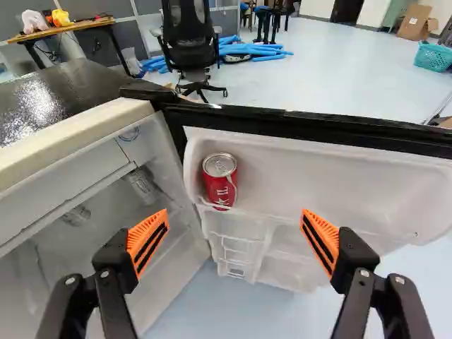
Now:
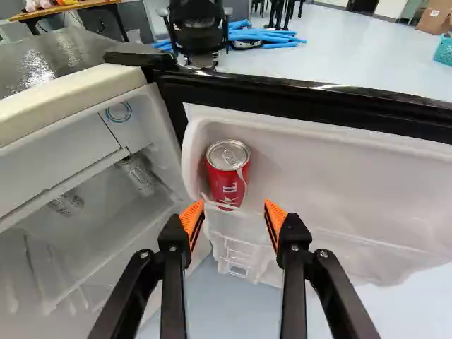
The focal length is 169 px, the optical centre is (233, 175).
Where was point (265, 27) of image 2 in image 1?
[253, 41]
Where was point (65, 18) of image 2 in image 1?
[61, 39]
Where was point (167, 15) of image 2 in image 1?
[160, 35]
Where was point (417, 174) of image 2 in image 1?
[365, 173]
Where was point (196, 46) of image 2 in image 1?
[189, 62]
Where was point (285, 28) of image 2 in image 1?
[272, 42]
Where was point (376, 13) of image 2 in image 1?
[358, 23]
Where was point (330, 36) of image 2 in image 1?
[315, 47]
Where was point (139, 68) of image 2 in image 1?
[148, 101]
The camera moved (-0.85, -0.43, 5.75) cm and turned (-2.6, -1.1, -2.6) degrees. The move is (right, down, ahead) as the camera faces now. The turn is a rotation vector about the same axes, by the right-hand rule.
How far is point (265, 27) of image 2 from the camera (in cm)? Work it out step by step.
In image 1: (253, 41)
Lens distortion: small
With the camera's turn undone = (253, 41) rotated by (2.6, 1.1, 2.6) degrees = (264, 29)
Disparity in y = 29 − 27 = 2 px, too small to triangulate
Depth ≈ 313.3 cm
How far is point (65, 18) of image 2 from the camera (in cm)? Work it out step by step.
In image 1: (61, 39)
Lens distortion: too large to triangulate
Depth ≈ 191.9 cm
